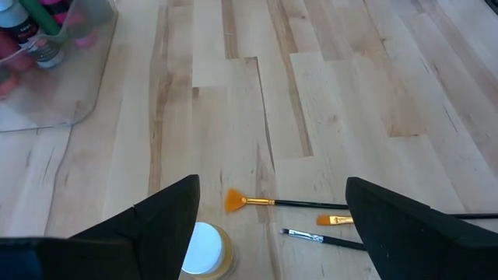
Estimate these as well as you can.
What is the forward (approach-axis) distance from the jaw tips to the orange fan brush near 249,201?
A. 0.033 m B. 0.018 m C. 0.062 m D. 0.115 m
D.
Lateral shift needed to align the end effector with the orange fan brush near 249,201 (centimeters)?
Left by 1.2 cm.
